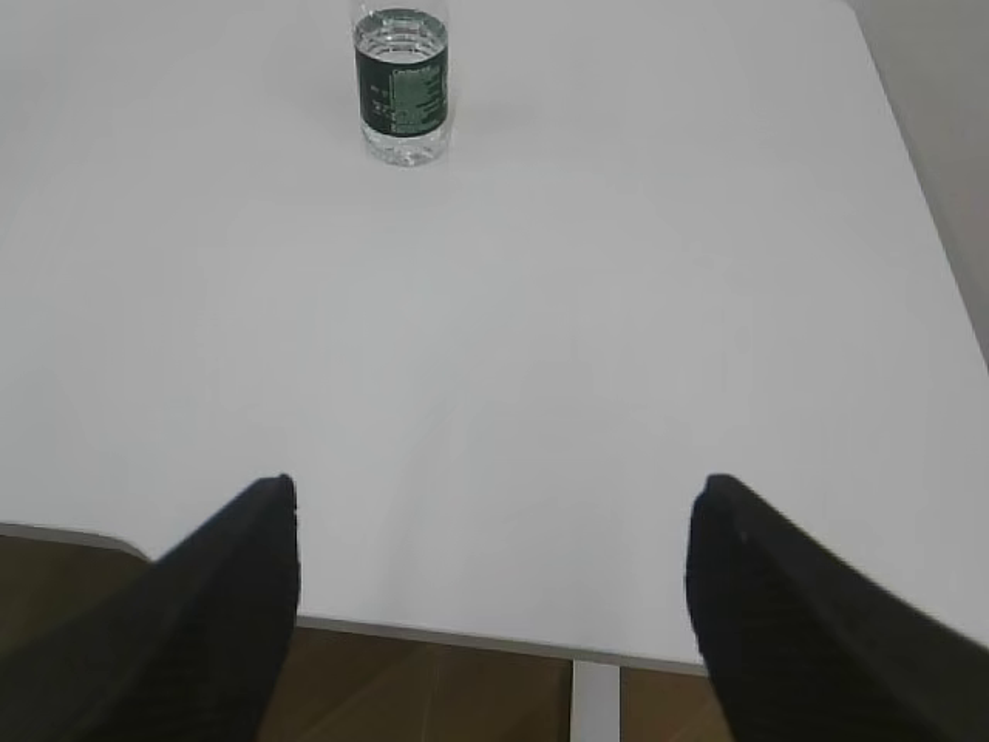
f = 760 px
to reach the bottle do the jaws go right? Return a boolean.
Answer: False
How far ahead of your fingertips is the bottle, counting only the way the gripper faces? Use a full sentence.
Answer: The approach-axis offset between the TCP and the bottle is 14.6 inches.
